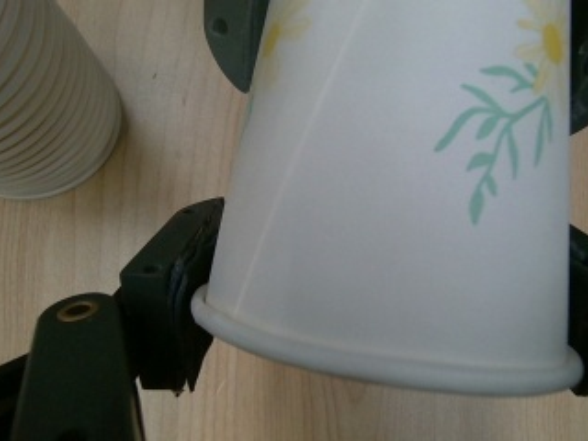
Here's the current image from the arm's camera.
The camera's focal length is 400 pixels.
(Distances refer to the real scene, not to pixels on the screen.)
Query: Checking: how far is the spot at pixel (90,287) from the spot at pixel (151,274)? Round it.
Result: 12 centimeters
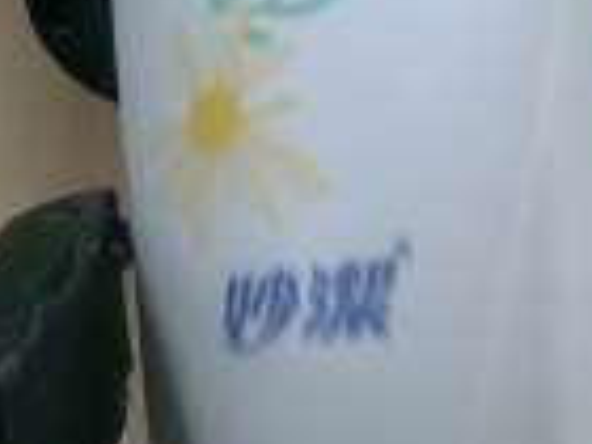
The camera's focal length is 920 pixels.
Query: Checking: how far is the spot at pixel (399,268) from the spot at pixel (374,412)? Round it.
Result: 1 centimeter
